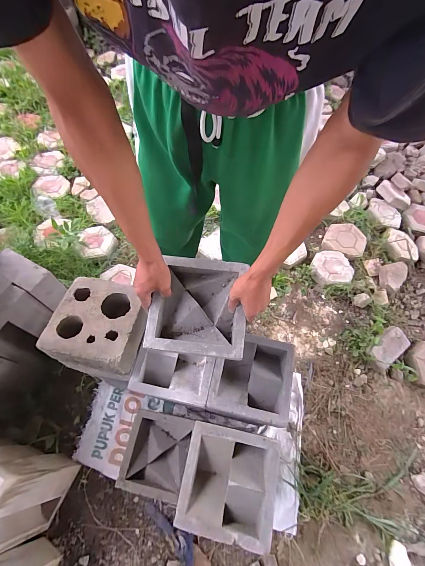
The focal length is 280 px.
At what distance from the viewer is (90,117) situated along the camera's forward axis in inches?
13.91

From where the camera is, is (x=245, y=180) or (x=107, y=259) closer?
(x=245, y=180)

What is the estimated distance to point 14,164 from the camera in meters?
1.61

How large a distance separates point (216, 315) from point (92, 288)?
1.087 ft

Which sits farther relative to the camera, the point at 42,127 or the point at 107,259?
the point at 42,127

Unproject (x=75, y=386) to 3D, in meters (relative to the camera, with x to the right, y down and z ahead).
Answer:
(-0.544, 0.411, 1.108)

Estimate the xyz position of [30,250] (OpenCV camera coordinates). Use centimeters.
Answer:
(-80.7, -14.4, 123.8)

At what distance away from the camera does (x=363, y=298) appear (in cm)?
129.2

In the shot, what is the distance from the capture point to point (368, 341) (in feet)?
3.84

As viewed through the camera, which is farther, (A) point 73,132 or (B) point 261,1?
(A) point 73,132

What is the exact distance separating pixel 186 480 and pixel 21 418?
2.539 ft

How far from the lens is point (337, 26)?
0.667 feet

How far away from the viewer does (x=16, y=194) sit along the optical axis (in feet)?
4.84

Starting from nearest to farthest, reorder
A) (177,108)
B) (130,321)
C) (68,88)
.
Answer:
(68,88)
(177,108)
(130,321)

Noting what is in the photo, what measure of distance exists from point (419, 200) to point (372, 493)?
1.53m

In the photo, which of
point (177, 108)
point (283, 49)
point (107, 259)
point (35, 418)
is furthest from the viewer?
point (107, 259)

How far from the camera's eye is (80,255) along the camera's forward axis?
4.323 ft

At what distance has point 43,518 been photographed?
35.35 inches

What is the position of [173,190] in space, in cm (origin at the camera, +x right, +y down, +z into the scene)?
(-8.9, -21.0, 63.8)

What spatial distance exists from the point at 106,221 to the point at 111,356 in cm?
105.3

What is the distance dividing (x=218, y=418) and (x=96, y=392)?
1.599ft

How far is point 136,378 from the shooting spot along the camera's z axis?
0.70 metres

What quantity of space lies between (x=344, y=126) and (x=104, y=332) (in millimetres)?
599
